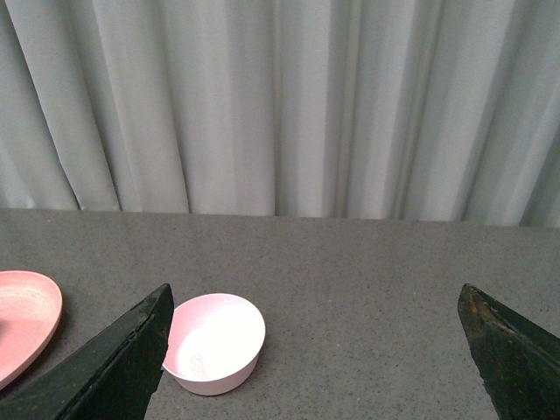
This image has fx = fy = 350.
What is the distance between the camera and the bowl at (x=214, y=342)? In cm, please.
44 cm.

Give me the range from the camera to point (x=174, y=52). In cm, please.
58 cm.

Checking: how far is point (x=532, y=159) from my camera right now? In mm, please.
618 mm.

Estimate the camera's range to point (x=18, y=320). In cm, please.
46 cm.

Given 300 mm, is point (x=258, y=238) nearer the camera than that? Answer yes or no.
No.

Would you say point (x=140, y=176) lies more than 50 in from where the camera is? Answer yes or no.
No.

